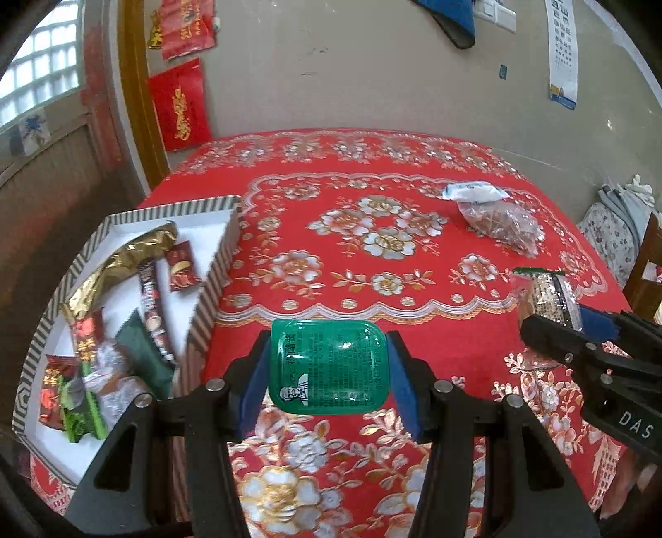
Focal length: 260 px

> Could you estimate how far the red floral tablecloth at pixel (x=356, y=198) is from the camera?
That's 13.0 inches.
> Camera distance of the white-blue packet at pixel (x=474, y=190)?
That's 10.1 inches.
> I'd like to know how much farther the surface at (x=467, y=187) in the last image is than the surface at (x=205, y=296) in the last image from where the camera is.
Around 3.3 inches, I think.
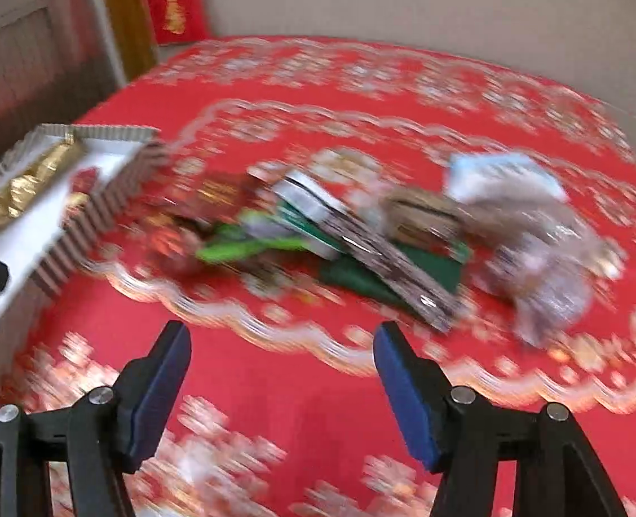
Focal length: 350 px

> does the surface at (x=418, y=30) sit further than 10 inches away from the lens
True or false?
True.
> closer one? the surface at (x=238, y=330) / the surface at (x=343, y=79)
The surface at (x=238, y=330) is in front.
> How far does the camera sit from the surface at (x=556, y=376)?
Approximately 6.9 inches.
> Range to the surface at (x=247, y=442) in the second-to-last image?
Roughly 5.2 inches.
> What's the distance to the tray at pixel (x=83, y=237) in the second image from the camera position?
Its depth is about 8.9 inches.
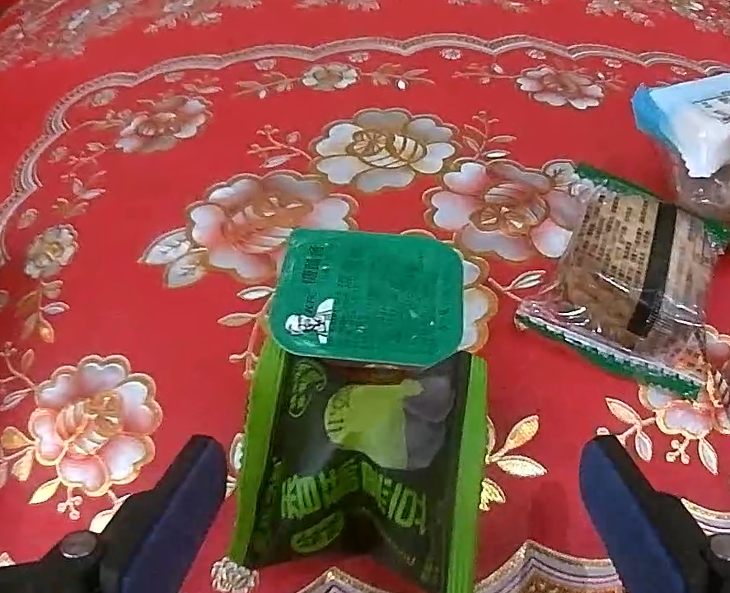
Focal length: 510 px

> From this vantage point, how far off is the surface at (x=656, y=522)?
Somewhere near 2.8 inches.
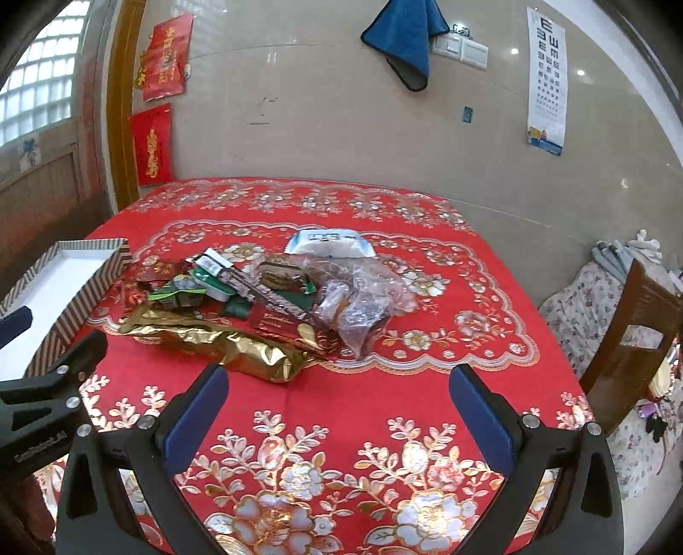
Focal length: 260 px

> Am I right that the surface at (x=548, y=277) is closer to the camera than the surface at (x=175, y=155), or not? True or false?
False.
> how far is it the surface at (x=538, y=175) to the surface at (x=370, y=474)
Roughly 36.8 inches in a straight line.
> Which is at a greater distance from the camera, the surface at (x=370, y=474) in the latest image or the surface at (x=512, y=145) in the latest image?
The surface at (x=512, y=145) in the latest image, it's more distant.
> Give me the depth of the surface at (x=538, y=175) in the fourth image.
Somewhere near 24.3 inches.
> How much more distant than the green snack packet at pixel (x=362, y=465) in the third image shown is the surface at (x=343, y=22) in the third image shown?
That's about 6.8 inches.
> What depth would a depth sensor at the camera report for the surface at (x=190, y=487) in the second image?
5.6 inches or so.
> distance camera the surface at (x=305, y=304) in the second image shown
That's 8.4 inches.
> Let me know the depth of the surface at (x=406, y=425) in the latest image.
7.1 inches from the camera.
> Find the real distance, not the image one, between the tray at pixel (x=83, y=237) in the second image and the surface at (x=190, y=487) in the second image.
~7.8 inches
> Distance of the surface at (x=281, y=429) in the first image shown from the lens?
Approximately 5.5 inches.
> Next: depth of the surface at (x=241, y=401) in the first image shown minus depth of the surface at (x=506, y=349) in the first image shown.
Something like -4.1 inches.
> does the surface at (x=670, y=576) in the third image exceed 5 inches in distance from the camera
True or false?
False.
